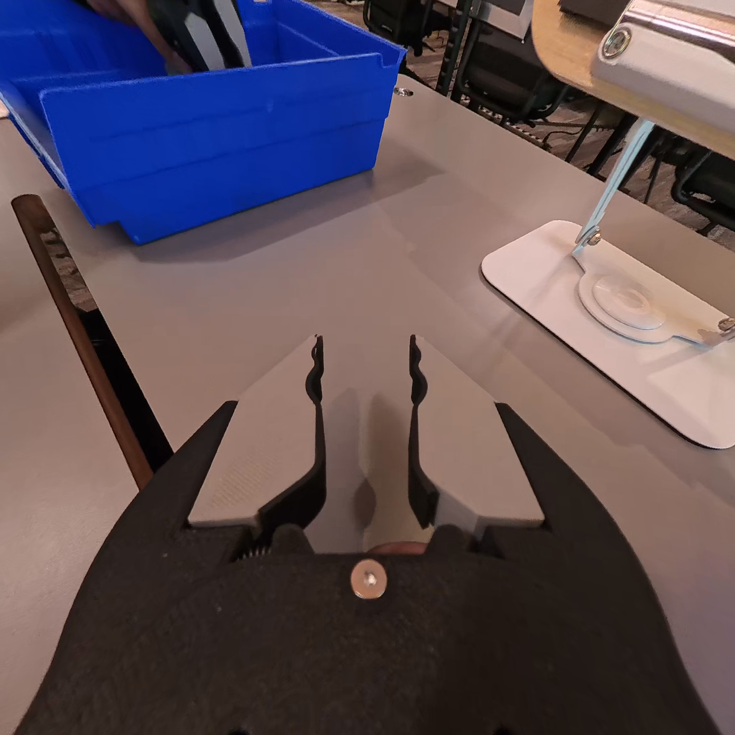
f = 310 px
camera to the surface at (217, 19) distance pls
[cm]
26.4cm.

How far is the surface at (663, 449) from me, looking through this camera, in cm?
20.7cm.

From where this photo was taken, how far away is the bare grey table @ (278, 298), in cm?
23.8cm.

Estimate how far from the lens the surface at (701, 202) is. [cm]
127.1cm.

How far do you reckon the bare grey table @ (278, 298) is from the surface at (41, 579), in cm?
19.3cm.

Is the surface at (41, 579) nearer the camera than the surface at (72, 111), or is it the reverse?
The surface at (41, 579).

